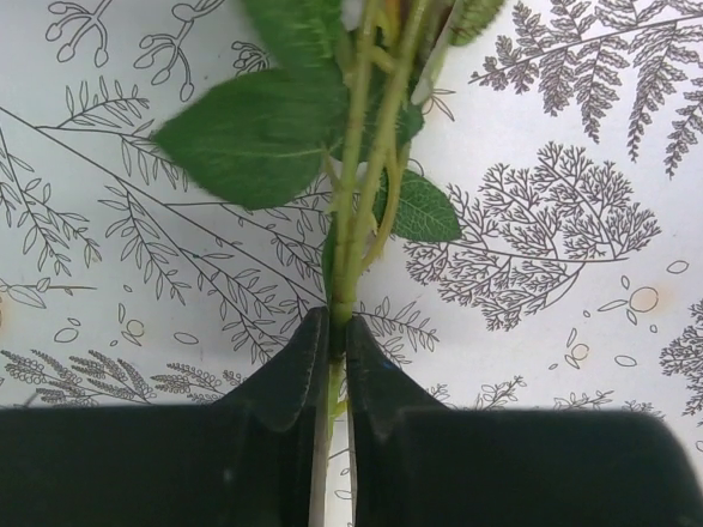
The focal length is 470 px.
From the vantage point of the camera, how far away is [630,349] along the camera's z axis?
6.16 inches

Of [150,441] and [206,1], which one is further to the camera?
[206,1]

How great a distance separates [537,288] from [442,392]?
47 mm

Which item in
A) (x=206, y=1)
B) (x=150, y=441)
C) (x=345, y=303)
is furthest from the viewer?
(x=345, y=303)

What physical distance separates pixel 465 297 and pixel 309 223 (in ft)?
0.178

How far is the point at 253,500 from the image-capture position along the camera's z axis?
0.049 meters

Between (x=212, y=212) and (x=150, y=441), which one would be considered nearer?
(x=150, y=441)

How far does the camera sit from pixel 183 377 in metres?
0.157

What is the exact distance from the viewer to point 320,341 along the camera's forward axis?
0.119 m

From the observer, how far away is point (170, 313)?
0.490 feet

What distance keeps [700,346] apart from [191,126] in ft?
0.575

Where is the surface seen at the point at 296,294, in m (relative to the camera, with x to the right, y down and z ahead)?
(-0.017, 0.010, 0.148)

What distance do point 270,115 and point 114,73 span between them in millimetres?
45

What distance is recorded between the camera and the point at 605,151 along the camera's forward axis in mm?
135

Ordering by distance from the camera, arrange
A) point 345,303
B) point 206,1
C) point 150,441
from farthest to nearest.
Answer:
1. point 345,303
2. point 206,1
3. point 150,441

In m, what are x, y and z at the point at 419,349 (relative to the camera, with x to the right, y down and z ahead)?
(0.022, 0.028, 0.155)

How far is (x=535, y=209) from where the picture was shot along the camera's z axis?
0.140 metres

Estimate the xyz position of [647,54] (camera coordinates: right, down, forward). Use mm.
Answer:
(79, -56, 126)

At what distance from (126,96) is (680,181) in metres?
0.160

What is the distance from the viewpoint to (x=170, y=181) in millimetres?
135

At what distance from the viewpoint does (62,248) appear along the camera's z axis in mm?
141

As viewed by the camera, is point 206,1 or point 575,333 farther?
point 575,333

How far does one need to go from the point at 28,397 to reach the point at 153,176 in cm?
9.4
